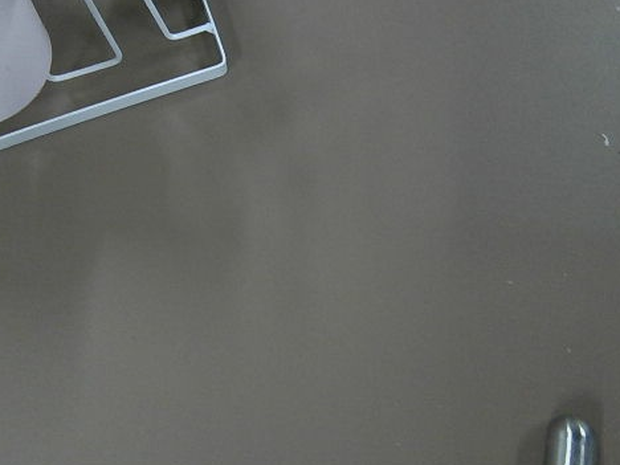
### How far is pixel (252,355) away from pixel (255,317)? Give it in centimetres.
Straight line: 2.1 centimetres.

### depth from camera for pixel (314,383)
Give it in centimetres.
Pixel (314,383) sits about 34.0 centimetres away.

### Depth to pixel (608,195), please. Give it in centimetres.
Roughly 36.8 centimetres.

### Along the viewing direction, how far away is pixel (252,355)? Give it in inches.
It's roughly 13.4 inches from the lens.

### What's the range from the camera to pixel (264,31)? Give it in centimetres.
Its depth is about 36.7 centimetres.

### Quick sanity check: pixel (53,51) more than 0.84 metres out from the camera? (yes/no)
no

